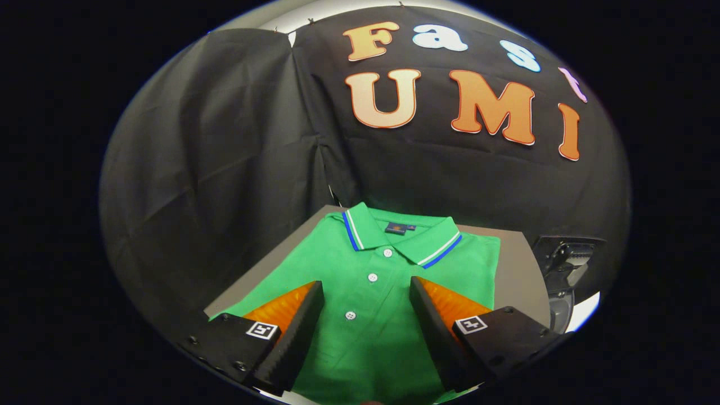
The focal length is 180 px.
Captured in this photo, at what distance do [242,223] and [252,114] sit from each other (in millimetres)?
542

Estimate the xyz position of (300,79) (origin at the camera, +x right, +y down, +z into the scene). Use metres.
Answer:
(-0.344, -0.805, 0.694)

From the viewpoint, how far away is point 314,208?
1030 mm

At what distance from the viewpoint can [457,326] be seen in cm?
6.4

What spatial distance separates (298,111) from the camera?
0.773 meters

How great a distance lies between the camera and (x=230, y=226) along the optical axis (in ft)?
2.010

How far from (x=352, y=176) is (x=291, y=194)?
37.8 centimetres

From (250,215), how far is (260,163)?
26.2 cm

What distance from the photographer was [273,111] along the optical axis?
653 mm

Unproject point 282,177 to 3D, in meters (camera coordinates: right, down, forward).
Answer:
(-0.392, -0.178, 0.805)

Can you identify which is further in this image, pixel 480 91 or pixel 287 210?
pixel 287 210

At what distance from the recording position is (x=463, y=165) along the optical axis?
0.709 m

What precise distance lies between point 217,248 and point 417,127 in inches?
40.56

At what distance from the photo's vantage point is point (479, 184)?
71.7 centimetres

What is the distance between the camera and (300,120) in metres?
0.798

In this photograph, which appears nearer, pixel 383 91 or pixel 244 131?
pixel 244 131
